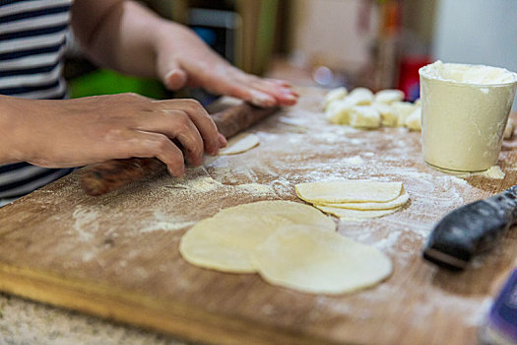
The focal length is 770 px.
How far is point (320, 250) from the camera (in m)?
0.657
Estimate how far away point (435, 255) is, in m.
0.635
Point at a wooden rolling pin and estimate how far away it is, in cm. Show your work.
Location: (152, 166)
Opposite edges: (83, 189), (278, 108)
Size in the image = √((278 - 83)² + (189 - 108)²) = 211 px
Real size ≈ 21.0 cm
Distance from the camera = focal length × real size / size in the image = 770 × 21.0 / 211 = 76.6 cm
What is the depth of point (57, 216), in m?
0.719
